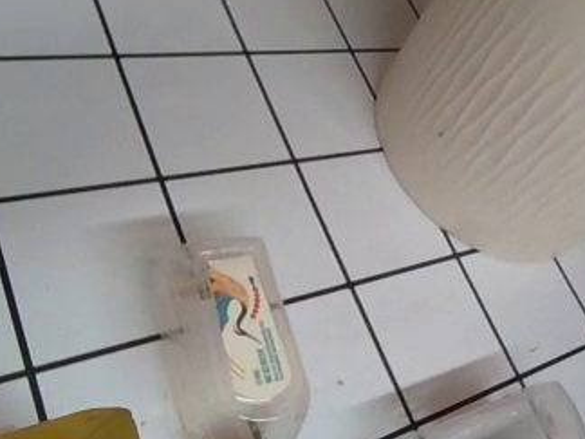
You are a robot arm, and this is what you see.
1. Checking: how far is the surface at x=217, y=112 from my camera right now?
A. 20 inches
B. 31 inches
A
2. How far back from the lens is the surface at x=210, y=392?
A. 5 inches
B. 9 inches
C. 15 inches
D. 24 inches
C
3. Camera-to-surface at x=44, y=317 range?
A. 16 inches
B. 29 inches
A
